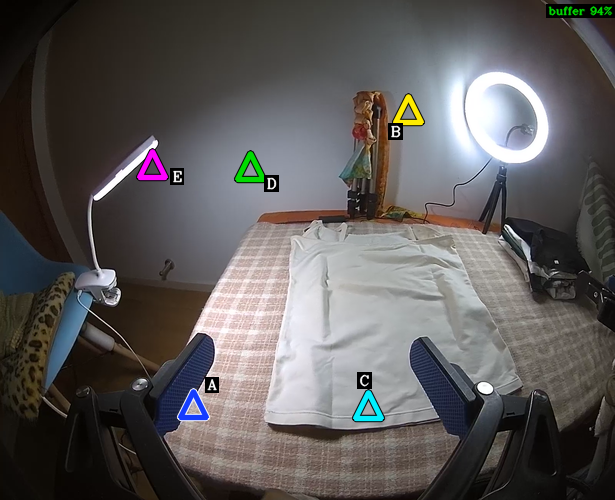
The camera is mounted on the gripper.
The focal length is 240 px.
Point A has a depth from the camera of 247 mm.
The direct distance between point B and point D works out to 468 mm.
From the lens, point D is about 623 mm away.
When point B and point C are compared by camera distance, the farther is point B.
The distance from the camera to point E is 631 mm.
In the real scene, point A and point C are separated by 224 mm, point to point.
